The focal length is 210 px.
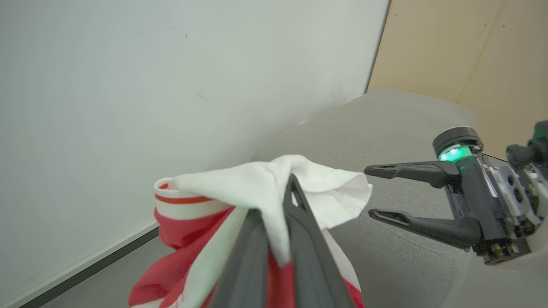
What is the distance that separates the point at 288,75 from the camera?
0.92 metres

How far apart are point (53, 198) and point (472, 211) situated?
0.75 metres

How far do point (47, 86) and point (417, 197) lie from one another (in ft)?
2.61

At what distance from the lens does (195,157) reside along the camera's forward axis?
2.380 feet

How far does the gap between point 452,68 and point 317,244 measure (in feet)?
4.85

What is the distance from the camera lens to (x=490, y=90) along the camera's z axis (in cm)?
101.3

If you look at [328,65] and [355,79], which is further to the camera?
[355,79]

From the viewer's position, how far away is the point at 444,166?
207 mm

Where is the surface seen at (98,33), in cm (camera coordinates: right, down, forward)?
(-36.8, -27.1, 41.4)

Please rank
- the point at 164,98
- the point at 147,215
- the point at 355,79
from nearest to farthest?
the point at 164,98 → the point at 147,215 → the point at 355,79

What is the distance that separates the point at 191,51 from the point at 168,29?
7.4 centimetres

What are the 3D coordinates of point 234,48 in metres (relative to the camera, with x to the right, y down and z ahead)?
(-0.128, -0.374, 0.669)

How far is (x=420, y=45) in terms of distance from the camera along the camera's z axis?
3.630ft

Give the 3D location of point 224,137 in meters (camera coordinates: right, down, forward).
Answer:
(-0.189, -0.097, 0.788)

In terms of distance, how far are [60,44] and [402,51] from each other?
4.677 feet

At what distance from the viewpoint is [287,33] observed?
0.81 metres

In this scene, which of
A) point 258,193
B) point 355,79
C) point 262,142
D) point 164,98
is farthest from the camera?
point 355,79

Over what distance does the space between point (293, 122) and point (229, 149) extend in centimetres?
42.2

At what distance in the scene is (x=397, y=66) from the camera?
1.21 metres

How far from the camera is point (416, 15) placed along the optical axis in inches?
41.33

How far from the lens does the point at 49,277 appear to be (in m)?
0.51

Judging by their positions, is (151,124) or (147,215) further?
(147,215)

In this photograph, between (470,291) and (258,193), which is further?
(470,291)
